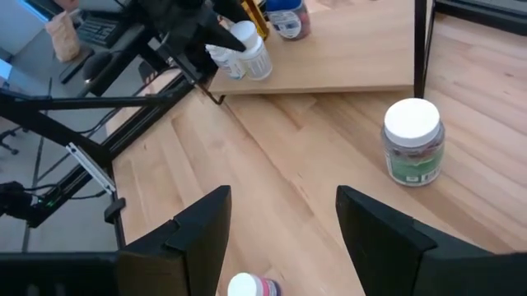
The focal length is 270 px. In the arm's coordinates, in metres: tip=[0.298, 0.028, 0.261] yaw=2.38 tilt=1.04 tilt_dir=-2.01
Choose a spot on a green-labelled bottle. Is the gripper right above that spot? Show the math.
Green-labelled bottle: pixel (413, 140)
Spot straight below the gripper: (383, 282)
Offset right in the image ≈ 0.069 m
Offset up in the image ≈ 0.110 m
Image right, in the arm's axes = (cos(yaw), sin(yaw)) = (cos(2.38), sin(2.38)) = (-0.724, 0.690)
Image up, in the arm's axes = (-sin(yaw), cos(yaw)) = (-0.690, -0.724)
Move = offset right × image right + offset up × image up = 0.069 × (-0.724, 0.690) + 0.110 × (-0.690, -0.724) = (-0.126, -0.032) m
Target = tip + move = (0.298, 0.028) + (-0.126, -0.032) = (0.172, -0.004) m
Length of the move = √((-0.126)² + (-0.032)²) = 0.130 m
Lined up (within 0.02 m)? 0.130 ≥ 0.02, so no
